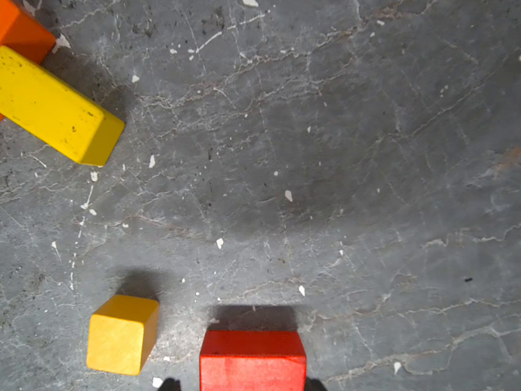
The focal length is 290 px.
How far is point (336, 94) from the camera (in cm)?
17.2
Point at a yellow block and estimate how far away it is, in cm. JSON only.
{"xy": [23, 91], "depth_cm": 14.5}
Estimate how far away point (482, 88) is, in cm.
17.1
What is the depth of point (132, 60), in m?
0.170
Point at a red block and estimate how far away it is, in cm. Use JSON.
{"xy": [253, 364], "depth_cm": 16.2}
